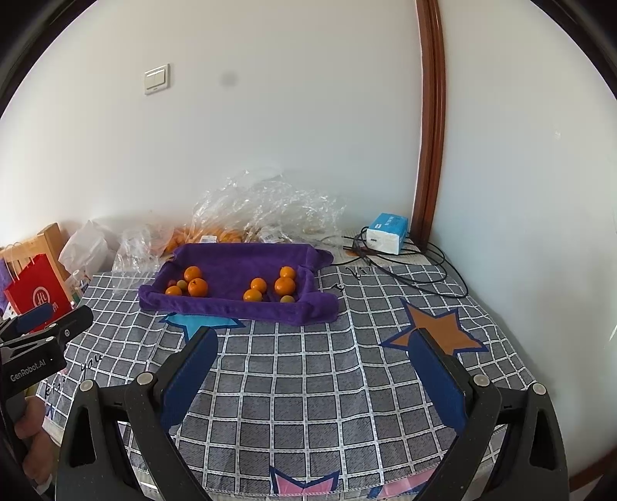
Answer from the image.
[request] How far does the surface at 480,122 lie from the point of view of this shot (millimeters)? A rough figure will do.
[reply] Its depth is about 381 millimetres.
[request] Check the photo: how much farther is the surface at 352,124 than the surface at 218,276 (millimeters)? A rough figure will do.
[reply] 77 millimetres, approximately.
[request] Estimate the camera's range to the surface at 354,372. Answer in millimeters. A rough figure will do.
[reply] Depth: 308 millimetres.
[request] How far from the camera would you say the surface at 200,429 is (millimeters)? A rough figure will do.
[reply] 225 millimetres.
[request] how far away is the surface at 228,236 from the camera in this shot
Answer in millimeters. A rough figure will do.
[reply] Estimated at 605 millimetres.
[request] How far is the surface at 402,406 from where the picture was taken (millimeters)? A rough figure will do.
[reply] About 257 millimetres from the camera.
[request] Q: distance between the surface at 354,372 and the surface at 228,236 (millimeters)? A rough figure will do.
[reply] Around 470 millimetres, point to point.
